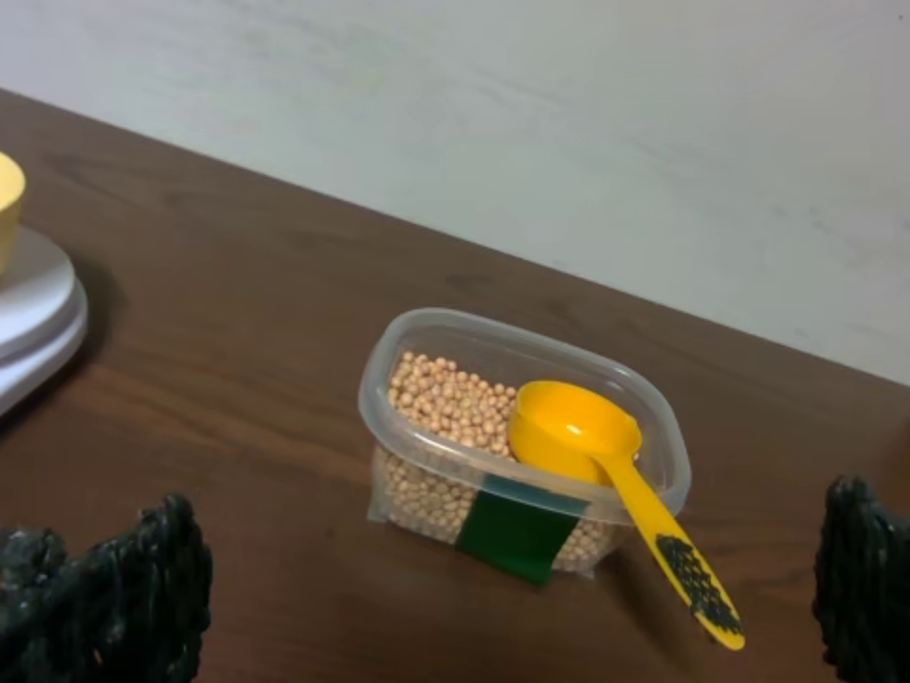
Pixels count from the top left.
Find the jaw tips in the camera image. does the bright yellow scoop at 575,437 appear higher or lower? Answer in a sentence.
In the camera image, the bright yellow scoop at 575,437 appears higher than the jaw tips.
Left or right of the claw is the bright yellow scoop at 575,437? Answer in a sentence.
The lateral correction needed for the bright yellow scoop at 575,437 is to the right.
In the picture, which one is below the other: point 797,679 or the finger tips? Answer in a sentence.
In the picture, point 797,679 is below the finger tips.
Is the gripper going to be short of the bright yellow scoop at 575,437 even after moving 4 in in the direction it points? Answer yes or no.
Yes.
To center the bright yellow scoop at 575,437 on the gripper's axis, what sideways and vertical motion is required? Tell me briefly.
The gripper should go 1.4 in right and 3.7 in down.
